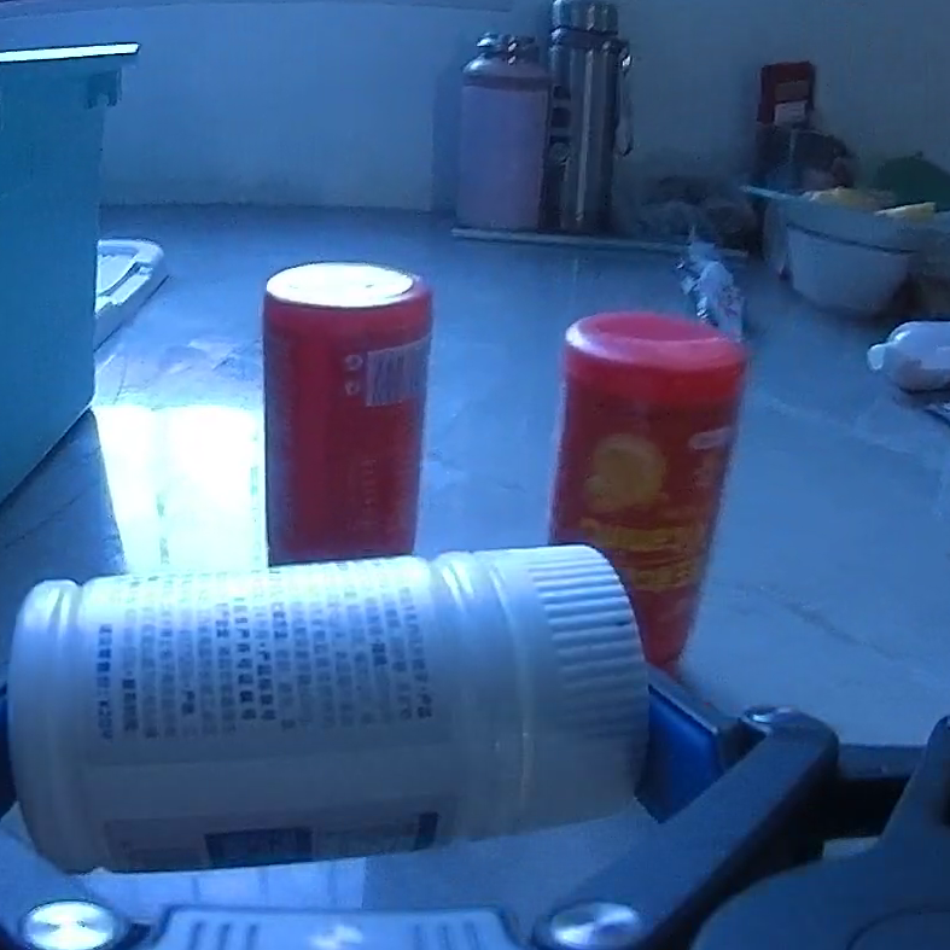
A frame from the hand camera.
When passing the red round lid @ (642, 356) over to the white bottle @ (327, 710), does the object travel leftward in the photo?
Answer: Yes.
Would the test x > width / 2 evaluate to true for the red round lid?
Answer: Yes.
If this were one lens of a stereo pair, which would show the larger disparity between left and right images: the white bottle @ (327, 710) or the red round lid?
Answer: The white bottle.
Would a student be correct in claiming the camera is closer to the red round lid than to the white bottle @ (327, 710)?
Answer: No.
